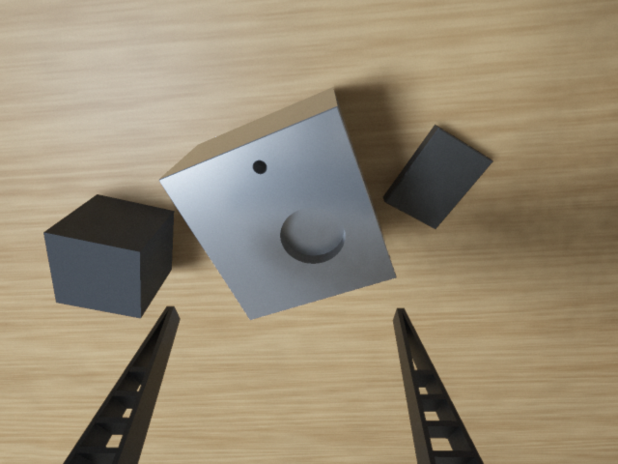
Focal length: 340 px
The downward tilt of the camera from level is 60°.
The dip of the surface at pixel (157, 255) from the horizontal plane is 90°.
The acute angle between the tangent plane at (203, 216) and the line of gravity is 90°.
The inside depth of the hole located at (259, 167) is 11 mm.
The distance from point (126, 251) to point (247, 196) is 87 mm.
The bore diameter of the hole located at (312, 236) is 35 mm.
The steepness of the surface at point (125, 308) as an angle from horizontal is 0°.
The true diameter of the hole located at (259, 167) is 7 mm.
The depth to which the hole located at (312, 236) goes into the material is 8 mm.
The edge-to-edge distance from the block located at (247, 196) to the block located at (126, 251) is 41 mm.
